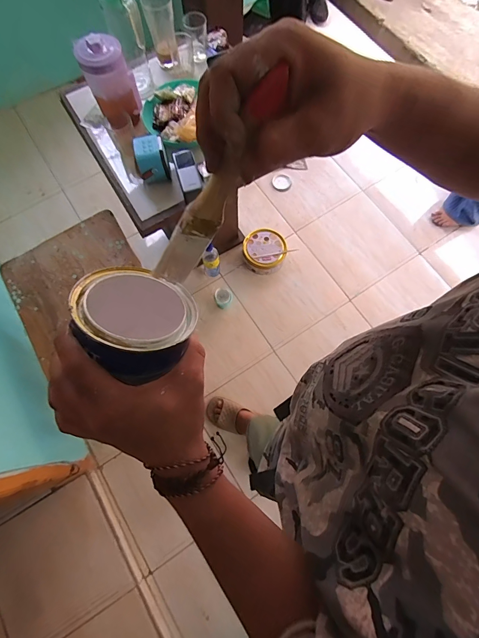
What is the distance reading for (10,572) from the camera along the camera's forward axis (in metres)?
1.081

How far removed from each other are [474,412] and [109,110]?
3.368ft

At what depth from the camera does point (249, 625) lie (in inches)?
10.08

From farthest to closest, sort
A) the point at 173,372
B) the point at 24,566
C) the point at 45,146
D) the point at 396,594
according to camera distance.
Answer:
the point at 45,146 > the point at 24,566 > the point at 173,372 > the point at 396,594

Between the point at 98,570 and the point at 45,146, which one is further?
the point at 45,146

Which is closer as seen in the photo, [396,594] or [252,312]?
[396,594]

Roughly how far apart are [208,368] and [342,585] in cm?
111.7

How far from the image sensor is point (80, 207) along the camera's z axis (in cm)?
154.7

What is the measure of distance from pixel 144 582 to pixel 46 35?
104.67 inches

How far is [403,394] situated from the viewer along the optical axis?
241mm

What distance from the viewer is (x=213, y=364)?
1.303 meters

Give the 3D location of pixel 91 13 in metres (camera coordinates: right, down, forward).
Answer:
(-0.778, -1.610, 1.715)

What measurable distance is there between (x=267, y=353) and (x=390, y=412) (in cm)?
106.5

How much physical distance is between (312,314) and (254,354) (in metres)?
0.307

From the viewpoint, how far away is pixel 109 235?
112.2 centimetres

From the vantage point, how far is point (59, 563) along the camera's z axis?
3.712 ft

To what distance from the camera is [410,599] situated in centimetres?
16.5

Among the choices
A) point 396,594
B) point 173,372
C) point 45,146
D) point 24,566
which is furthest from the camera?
point 45,146

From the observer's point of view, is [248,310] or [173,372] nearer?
[173,372]

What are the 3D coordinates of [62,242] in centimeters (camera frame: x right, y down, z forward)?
(-59.1, -25.7, 108.8)

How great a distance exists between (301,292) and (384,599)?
1.274m

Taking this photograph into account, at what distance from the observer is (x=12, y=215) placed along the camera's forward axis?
156.9 cm

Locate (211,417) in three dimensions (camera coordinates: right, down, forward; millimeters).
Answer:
(-107, 374, 1236)
